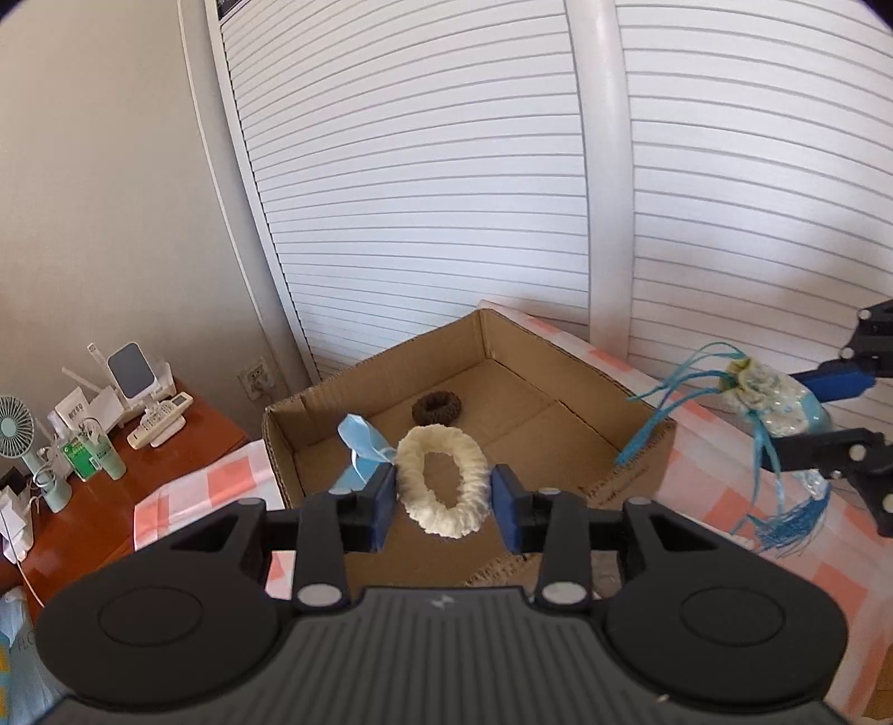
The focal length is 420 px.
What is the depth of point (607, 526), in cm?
9.1
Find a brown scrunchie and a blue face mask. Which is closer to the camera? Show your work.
Brown scrunchie: pixel (436, 406), depth ≈ 40.9 cm
Blue face mask: pixel (360, 440), depth ≈ 28.3 cm
Comparison: 28.3 < 40.9
Closer: blue face mask
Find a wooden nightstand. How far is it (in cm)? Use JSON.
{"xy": [178, 435], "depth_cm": 56.7}
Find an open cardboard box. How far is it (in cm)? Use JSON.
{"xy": [579, 367], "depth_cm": 33.4}
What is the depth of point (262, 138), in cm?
68.9
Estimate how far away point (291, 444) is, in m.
0.390
